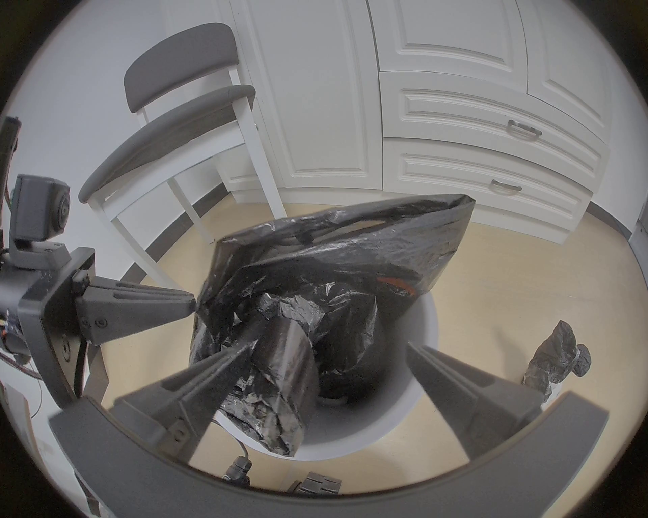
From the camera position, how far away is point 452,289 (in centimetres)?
37.0

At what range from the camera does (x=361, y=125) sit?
0.428 metres

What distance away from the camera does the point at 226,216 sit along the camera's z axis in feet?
2.733

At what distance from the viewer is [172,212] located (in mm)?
756

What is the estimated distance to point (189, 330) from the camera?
1.370 ft

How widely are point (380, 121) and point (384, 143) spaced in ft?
0.215

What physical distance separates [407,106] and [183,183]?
109.1 cm

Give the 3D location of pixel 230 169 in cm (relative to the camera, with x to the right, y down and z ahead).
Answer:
(-45.2, -43.2, 72.8)

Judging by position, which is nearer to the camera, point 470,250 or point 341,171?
point 470,250

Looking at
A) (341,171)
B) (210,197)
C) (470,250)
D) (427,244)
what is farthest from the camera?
(210,197)

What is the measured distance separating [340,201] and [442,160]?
39.1 centimetres

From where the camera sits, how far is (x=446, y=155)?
391 millimetres

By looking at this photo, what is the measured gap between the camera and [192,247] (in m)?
0.704

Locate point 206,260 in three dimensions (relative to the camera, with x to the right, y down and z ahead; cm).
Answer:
(-46.8, 0.6, 61.4)

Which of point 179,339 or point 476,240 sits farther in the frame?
point 476,240

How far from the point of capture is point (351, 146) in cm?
48.8

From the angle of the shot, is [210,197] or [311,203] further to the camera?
[210,197]

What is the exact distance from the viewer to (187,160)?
8.44 inches

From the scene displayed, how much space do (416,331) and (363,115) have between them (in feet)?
1.775

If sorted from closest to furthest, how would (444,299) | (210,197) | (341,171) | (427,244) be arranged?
(427,244) → (444,299) → (341,171) → (210,197)

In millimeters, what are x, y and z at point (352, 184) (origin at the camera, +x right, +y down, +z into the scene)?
(102, -264, 592)

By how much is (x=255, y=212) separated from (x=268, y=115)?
1.407 ft

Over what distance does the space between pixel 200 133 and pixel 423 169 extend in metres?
0.560
